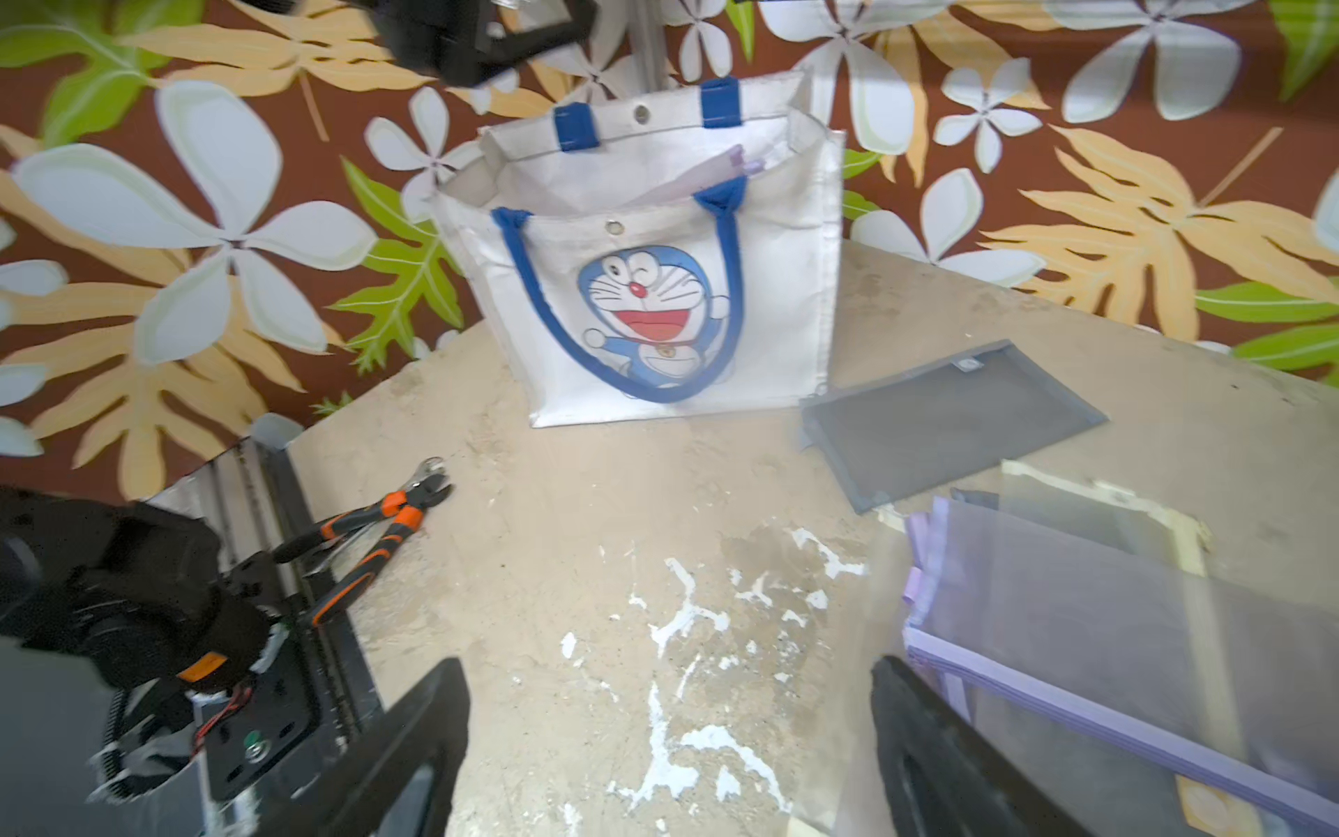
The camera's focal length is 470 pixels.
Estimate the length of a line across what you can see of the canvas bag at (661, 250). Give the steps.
True size ≈ 30.3 cm
Opposite edges: (461, 268), (841, 234)
Size in the image = √((841 − 461)² + (268 − 234)²) = 382 px
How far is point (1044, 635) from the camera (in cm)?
27.5
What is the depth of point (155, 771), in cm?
34.3
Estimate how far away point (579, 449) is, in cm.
48.6
